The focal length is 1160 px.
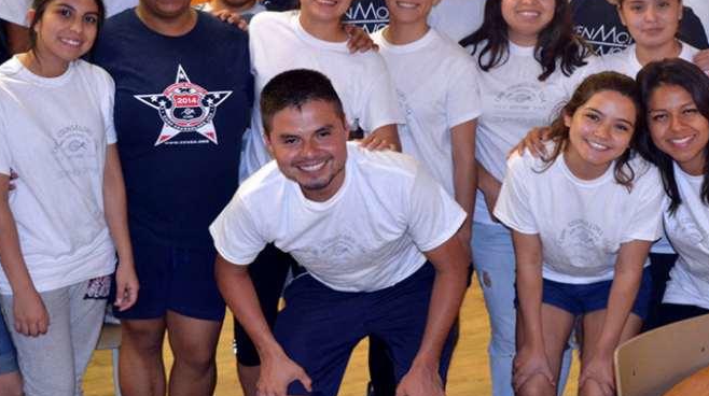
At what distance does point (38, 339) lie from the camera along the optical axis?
3009 mm

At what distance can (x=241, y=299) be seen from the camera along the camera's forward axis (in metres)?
3.06

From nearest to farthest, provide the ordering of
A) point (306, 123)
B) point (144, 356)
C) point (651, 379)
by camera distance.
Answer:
point (651, 379)
point (306, 123)
point (144, 356)

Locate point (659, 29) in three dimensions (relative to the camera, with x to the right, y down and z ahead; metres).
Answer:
(0.84, -0.47, 3.19)

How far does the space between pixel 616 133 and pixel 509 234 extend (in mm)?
673

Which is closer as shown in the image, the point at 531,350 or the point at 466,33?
the point at 531,350

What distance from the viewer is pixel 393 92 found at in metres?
3.27

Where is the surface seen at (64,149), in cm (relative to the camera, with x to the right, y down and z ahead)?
(-74, -12, 297)

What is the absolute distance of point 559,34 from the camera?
340 cm

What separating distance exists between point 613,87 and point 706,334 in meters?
0.76

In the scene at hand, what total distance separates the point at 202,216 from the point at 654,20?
136 cm

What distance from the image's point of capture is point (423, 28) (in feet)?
11.2

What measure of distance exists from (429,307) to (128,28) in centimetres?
111

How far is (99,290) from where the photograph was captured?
3.14m

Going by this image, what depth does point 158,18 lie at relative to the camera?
3146mm

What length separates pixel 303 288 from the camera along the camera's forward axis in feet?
10.6

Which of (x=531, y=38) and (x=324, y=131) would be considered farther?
(x=531, y=38)

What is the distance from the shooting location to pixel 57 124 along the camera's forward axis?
2.96 metres

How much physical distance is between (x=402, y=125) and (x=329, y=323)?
0.63 metres

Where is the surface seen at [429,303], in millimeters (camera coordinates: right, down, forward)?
(203, 287, 3147)

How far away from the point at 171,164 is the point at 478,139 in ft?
3.17

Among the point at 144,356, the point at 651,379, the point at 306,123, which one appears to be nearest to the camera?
the point at 651,379

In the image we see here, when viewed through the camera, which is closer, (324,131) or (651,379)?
(651,379)
